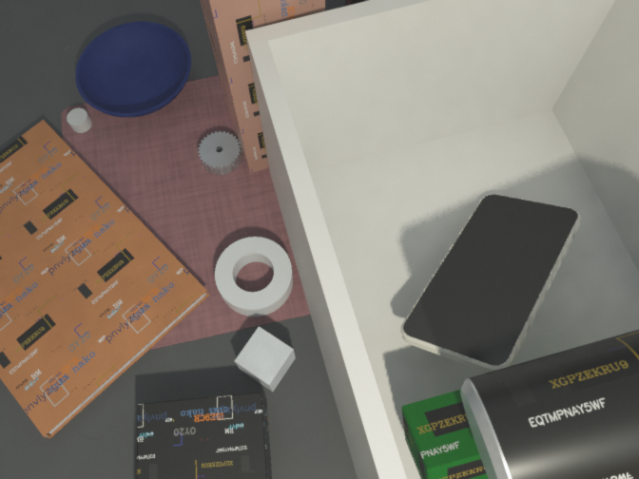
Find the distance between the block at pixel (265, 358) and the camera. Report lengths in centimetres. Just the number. 42.0
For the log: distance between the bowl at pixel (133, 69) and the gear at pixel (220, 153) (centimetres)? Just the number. 13.3
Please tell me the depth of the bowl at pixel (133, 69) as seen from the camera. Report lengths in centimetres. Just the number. 55.3
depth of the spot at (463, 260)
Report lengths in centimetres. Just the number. 44.4
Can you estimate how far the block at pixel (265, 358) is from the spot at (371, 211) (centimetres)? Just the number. 15.2
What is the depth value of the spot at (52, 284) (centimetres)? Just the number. 46.1
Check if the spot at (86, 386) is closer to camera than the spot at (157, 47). yes
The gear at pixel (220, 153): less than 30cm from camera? no
